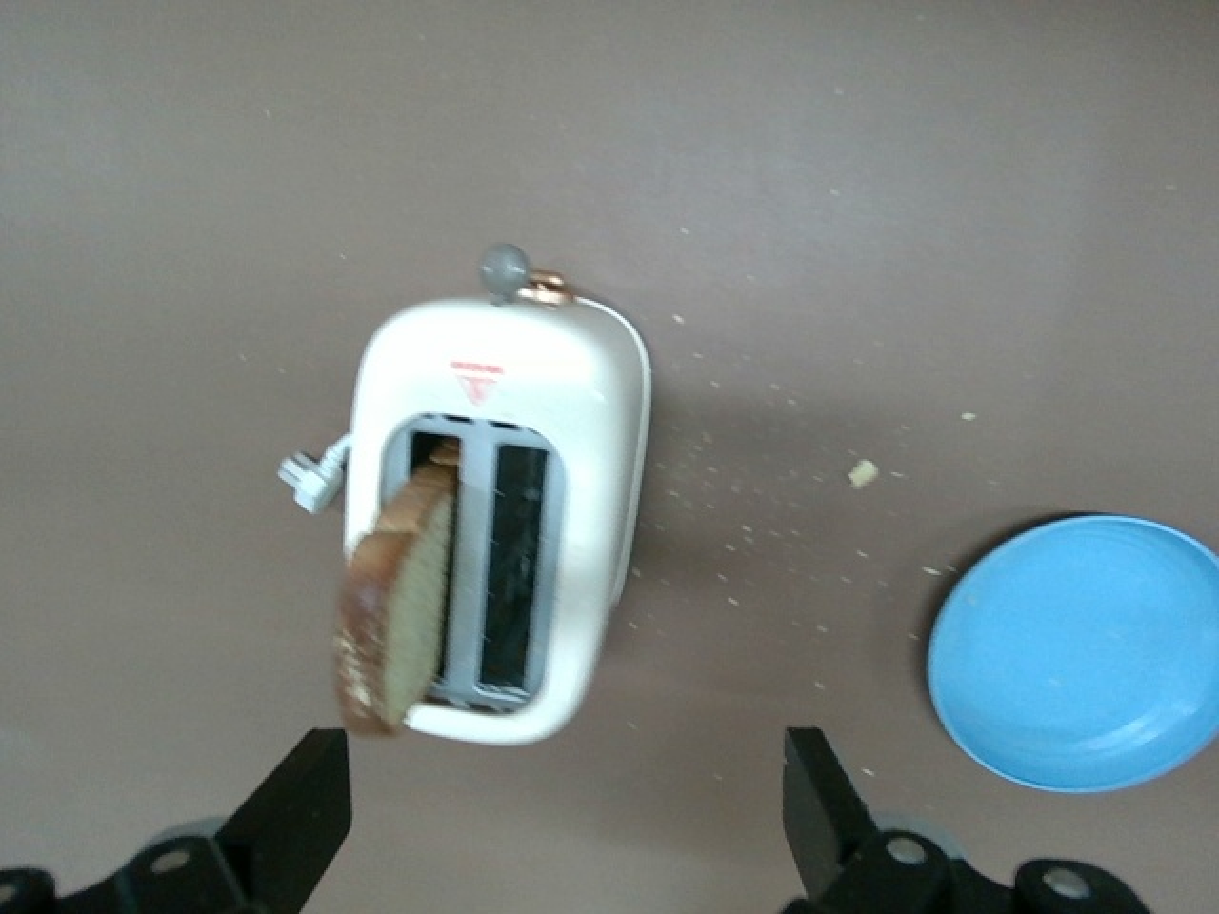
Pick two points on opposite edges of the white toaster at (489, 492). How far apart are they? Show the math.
True size ≈ 24.1 cm
Edge pixels: (457, 737), (522, 254)
Apparent size = √((522 − 457)² + (737 − 254)²) = 487 px
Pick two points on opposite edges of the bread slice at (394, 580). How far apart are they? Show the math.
True size ≈ 10.5 cm
Edge pixels: (378, 731), (405, 483)
Apparent size = √((405 − 378)² + (731 − 483)²) = 249 px
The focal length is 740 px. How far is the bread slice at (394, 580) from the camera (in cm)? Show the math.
Depth = focal length × true size ÷ apparent size = 740 × 10.5 ÷ 249 = 31.2 cm
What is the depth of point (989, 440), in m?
0.471
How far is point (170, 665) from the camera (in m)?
0.569
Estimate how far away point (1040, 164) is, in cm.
43.1
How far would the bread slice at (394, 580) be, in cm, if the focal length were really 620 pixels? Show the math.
Depth = focal length × true size ÷ apparent size = 620 × 10.5 ÷ 249 = 26.1 cm
